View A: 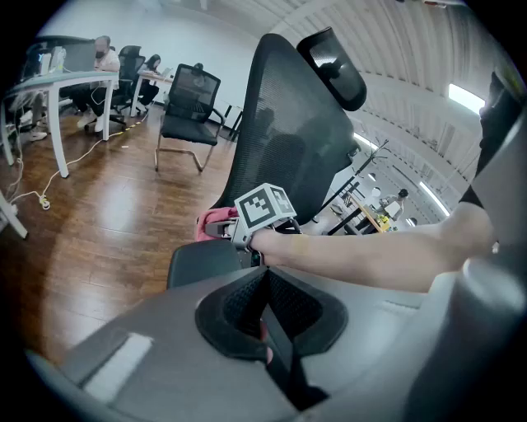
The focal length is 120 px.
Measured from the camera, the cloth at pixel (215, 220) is 0.268 m away.
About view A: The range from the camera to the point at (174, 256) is 0.098 m.
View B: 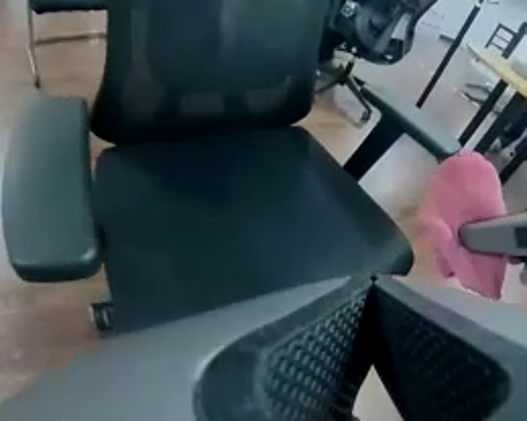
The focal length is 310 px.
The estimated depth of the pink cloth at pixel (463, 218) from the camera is 0.256 m.
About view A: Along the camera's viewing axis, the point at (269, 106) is 0.222 m out.
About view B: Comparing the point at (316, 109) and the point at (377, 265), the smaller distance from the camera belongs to the point at (377, 265).
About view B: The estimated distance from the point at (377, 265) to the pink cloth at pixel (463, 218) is 0.262 m.
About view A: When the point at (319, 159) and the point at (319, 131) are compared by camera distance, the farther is the point at (319, 159).
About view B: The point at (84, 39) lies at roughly 1.543 m from the camera.
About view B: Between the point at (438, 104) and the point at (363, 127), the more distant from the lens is the point at (438, 104).
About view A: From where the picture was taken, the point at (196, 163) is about 1.300 m away.
